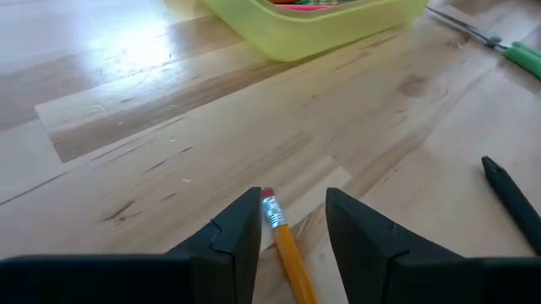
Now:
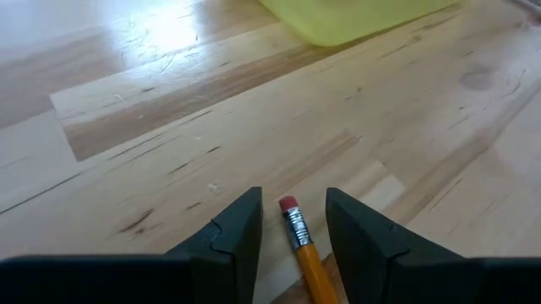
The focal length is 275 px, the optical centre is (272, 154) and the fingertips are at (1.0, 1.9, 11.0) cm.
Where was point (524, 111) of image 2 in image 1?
[450, 114]
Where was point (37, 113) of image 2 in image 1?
[23, 122]
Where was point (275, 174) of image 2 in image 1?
[240, 168]
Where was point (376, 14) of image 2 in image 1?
[329, 34]
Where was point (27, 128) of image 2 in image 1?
[13, 135]
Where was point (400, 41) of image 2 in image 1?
[350, 56]
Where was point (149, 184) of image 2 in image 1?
[129, 180]
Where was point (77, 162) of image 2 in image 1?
[62, 163]
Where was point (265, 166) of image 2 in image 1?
[232, 162]
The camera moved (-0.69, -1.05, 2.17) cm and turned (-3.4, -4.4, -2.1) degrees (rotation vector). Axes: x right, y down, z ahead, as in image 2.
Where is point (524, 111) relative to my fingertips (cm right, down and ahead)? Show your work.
Match in image 1: (450, 114)
Lens distortion: small
With the camera's turn undone = (450, 114) rotated by (3.4, 4.4, 2.1) degrees = (485, 102)
Shift in x = 485 - 524 = -39 px
Pixels from centre = 485 - 272 = 213 px
Depth = (focal length * move right - pixels from centre * move ahead) / shift = (275 * (-0.69) - 213 * 2.17) / (-39) = (-189.75 - 462.21) / (-39) = -651.96 / (-39) = 16.7 cm
Right of the camera ≈ 15.5 cm
Down from the camera ≈ -2.6 cm
Offset = (right, down, depth) - fingertips = (15.5, -2.6, 16.7) - (1.0, 1.9, 11.0) = (14.5, -4.5, 5.7) cm
Would closing now pinch that exact spot? no
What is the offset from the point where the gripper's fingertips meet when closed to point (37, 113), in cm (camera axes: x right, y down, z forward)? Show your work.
Match in image 1: (23, 122)
Lens distortion: small
With the camera's turn undone = (23, 122) rotated by (3.4, 4.4, 2.1) degrees = (58, 100)
Shift in x = 58 - 37 = 21 px
Pixels from centre = 58 - 272 = -214 px
Depth = (focal length * move right - pixels from centre * move ahead) / shift = (275 * (-0.69) - (-214) * 2.17) / 21 = (-189.75 - (-464.38)) / 21 = 274.63 / 21 = 13.1 cm
Right of the camera ≈ -11.4 cm
Down from the camera ≈ -2.0 cm
Offset = (right, down, depth) - fingertips = (-11.4, -2.0, 13.1) - (1.0, 1.9, 11.0) = (-12.4, -3.9, 2.1) cm
Would closing now pinch that exact spot? no
